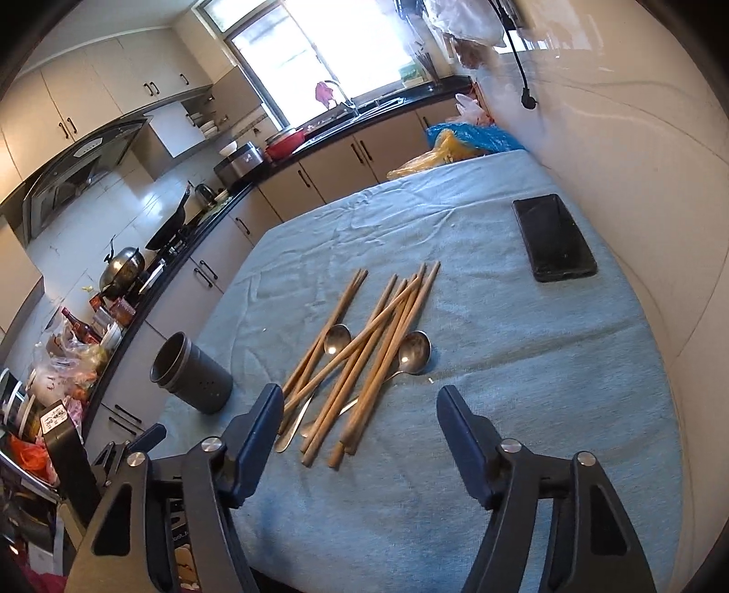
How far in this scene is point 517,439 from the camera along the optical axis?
16.7 cm

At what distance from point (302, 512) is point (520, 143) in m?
1.087

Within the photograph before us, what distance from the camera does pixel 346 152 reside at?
137.8cm

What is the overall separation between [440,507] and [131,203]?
6.739 ft

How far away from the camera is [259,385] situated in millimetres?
341

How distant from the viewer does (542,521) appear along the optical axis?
0.385ft

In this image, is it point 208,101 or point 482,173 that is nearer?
point 482,173

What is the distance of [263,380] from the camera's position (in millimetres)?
342

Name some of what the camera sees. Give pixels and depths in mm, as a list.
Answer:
- spoons [413,349]: 258 mm
- chopsticks [365,356]: 289 mm
- holder [192,372]: 307 mm
- black phone [554,237]: 261 mm

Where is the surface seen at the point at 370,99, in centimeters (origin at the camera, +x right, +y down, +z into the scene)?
(8.1, -153.3, 155.7)

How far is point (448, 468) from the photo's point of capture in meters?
0.181

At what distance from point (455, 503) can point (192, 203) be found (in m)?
2.222

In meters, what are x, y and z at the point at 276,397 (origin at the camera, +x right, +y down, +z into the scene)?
(-0.034, 0.034, 0.107)

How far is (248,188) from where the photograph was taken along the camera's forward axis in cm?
153.3

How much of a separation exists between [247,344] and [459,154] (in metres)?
0.850

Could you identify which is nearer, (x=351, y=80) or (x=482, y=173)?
(x=482, y=173)

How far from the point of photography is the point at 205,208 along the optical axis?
171.5cm

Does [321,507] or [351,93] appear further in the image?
[351,93]
